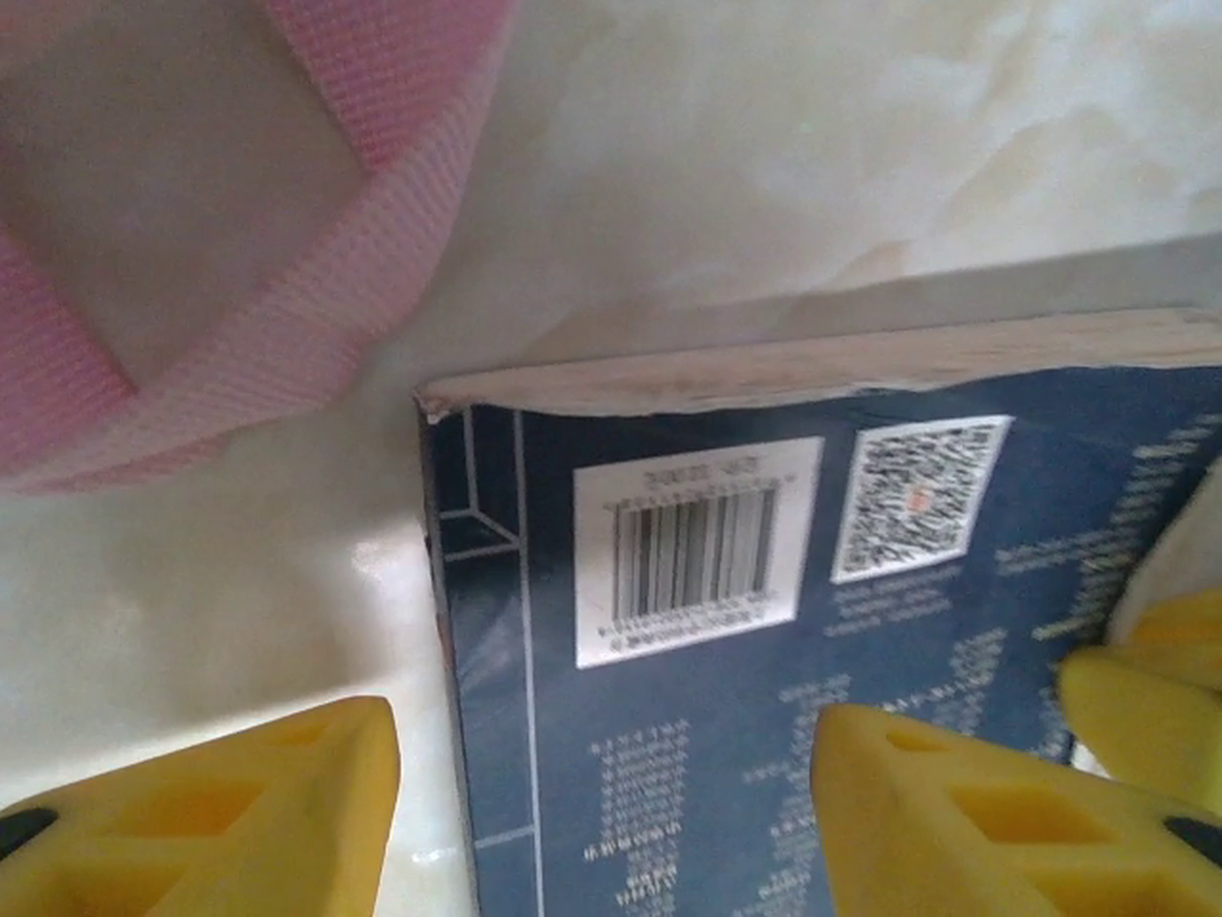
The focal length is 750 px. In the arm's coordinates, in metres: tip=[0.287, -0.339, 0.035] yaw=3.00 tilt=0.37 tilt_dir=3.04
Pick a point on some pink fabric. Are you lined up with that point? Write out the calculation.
Pink fabric: at (401, 67)
Where the gripper would land: (577, 686)
Offset right in the picture ≈ -0.015 m
Offset up in the picture ≈ 0.075 m
Picture right, in the arm's axes = (cos(yaw), sin(yaw)) = (cos(3.00), sin(3.00)) = (-0.990, 0.141)
Picture up, in the arm's axes = (-sin(yaw), cos(yaw)) = (-0.141, -0.990)
Move = offset right * picture right + offset up * picture up = -0.015 * (-0.990, 0.141) + 0.075 * (-0.141, -0.990) = (0.004, -0.076) m
New position = tip + move = (0.287, -0.339) + (0.004, -0.076) = (0.291, -0.415) m
Distance to move = sqrt(0.004^2 + (-0.076)^2) = 0.076 m
Lined up (within 0.02 m)? 0.076 >= 0.02, so no
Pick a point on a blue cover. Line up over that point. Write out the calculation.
Blue cover: at (638, 774)
Where the gripper would land: (577, 686)
Offset right in the picture ≈ 0.009 m
Offset up in the picture ≈ -0.019 m
Picture right, in the arm's axes = (cos(yaw), sin(yaw)) = (cos(3.00), sin(3.00)) = (-0.990, 0.141)
Picture up, in the arm's axes = (-sin(yaw), cos(yaw)) = (-0.141, -0.990)
Move = offset right * picture right + offset up * picture up = 0.009 * (-0.990, 0.141) + (-0.019) * (-0.141, -0.990) = (-0.006, 0.020) m
New position = tip + move = (0.287, -0.339) + (-0.006, 0.020) = (0.281, -0.319) m
Distance to move = sqrt((-0.006)^2 + 0.020^2) = 0.021 m
Lined up before moving (within 0.02 m)? 0.021 >= 0.02, so no
